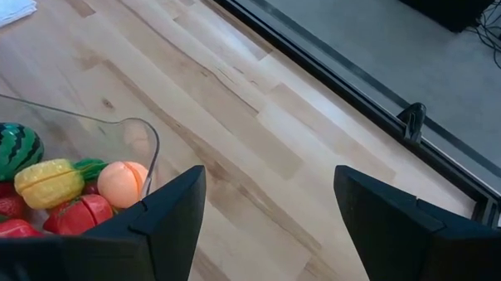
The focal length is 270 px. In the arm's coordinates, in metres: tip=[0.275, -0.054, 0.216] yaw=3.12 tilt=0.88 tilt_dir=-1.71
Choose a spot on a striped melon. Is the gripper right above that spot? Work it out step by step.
Striped melon: pixel (12, 148)
Going straight down, the gripper lands at: (231, 246)
Error right in the picture ~ -0.224 m
Error up in the picture ~ 0.076 m
Picture right, in the arm's axes = (cos(yaw), sin(yaw)) = (cos(3.12), sin(3.12)) = (-1.000, 0.022)
Picture up, in the arm's axes = (-sin(yaw), cos(yaw)) = (-0.022, -1.000)
Move = error right * picture right + error up * picture up = -0.224 * (-1.000, 0.022) + 0.076 * (-0.022, -1.000) = (0.222, -0.081) m
Target = tip + move = (0.275, -0.054) + (0.222, -0.081) = (0.497, -0.135) m
Length of the move = sqrt(0.222**2 + (-0.081)**2) = 0.236 m
Lined up (within 0.02 m)? 0.236 >= 0.02, so no
